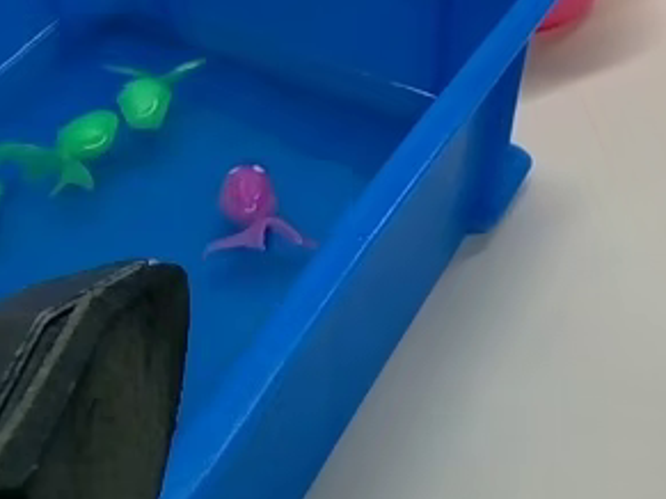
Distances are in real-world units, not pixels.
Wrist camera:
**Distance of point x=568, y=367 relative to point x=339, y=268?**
They're about 111 mm apart.

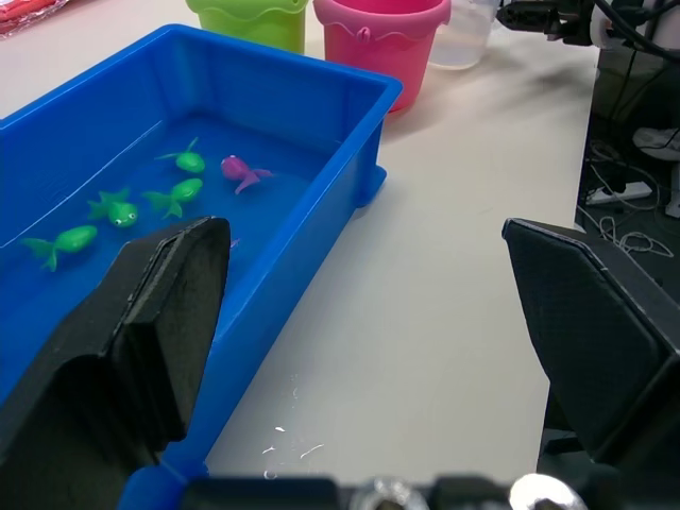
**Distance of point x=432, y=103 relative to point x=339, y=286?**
They're about 232 mm apart.

